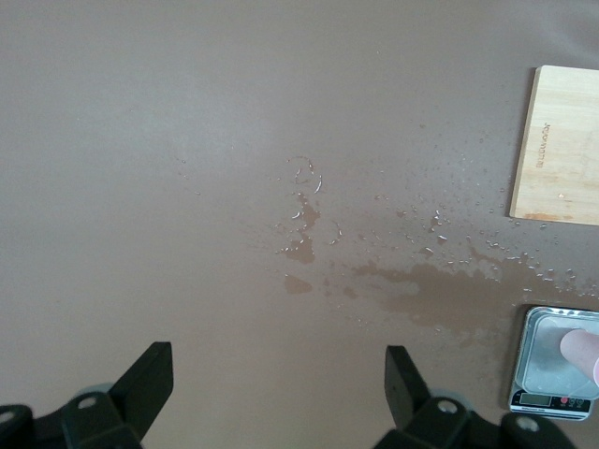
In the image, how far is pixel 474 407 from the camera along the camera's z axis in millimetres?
662

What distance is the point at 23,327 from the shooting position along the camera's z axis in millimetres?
637

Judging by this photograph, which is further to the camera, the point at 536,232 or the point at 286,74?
the point at 536,232

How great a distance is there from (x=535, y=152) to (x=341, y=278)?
0.375 m

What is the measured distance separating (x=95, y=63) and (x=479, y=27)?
60.6 centimetres

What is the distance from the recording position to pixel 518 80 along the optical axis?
57.3cm

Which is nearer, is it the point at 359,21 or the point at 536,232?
the point at 359,21

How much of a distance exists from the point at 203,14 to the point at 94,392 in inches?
23.48

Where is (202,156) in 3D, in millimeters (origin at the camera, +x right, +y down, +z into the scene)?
(-163, -117, 592)

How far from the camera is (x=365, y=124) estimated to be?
58.4cm

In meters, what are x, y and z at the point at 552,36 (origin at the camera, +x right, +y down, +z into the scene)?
(0.392, -0.300, 0.564)

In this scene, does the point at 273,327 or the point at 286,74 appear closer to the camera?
the point at 286,74

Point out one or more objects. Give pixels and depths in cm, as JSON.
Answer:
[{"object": "cup", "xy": [582, 350], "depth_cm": 54.7}, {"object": "scale", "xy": [542, 360], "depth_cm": 60.6}]

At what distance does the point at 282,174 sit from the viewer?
0.597 metres

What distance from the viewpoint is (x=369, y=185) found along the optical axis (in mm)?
599

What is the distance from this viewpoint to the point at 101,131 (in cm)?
58.6

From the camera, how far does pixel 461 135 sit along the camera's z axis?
1.924ft

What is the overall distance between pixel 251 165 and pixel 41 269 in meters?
0.408
